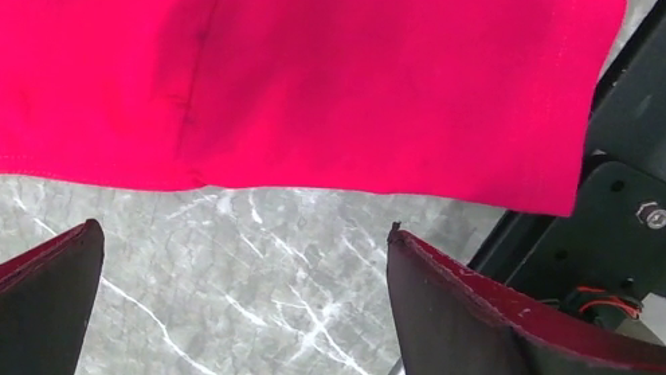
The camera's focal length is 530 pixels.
- Identify whether the red cloth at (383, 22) is left or right of the gripper in the image.
- Right
- How far into the scene is the red cloth, counting from the camera, in mm?
- 209 millimetres
